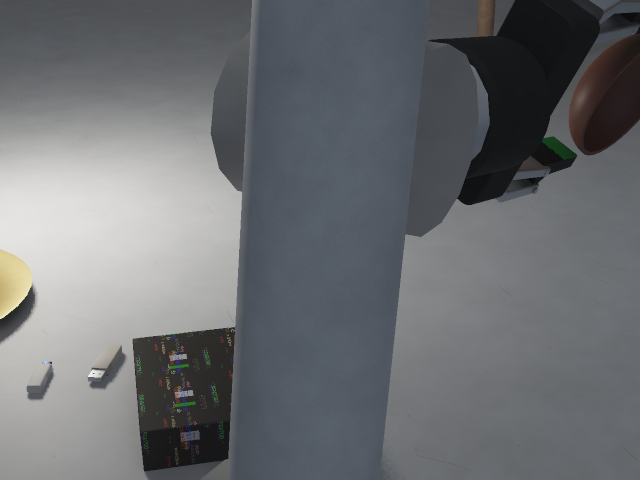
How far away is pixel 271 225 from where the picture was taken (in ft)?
1.17

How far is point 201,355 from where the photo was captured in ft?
2.55

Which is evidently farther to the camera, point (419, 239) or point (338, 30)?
point (419, 239)

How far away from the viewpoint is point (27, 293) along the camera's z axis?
921 millimetres

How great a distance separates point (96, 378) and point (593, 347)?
0.43 metres

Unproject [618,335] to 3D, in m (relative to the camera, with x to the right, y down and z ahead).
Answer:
(0.270, 0.086, 0.868)

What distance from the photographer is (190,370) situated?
0.76 metres

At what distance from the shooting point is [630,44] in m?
0.60

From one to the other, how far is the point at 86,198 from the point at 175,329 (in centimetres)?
36.4

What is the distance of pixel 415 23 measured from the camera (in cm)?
34.2

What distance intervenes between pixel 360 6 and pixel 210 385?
46.1cm

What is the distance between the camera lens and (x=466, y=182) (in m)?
0.56

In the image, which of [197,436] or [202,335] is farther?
[202,335]

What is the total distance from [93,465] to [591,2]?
1.531 feet

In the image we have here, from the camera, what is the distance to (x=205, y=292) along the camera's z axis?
95.3cm

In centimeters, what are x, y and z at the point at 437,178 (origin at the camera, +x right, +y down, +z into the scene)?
(5.3, -2.8, 43.6)

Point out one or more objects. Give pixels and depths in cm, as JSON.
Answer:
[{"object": "plug", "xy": [39, 377], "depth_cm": 79.9}]

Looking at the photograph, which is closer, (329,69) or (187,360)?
(329,69)
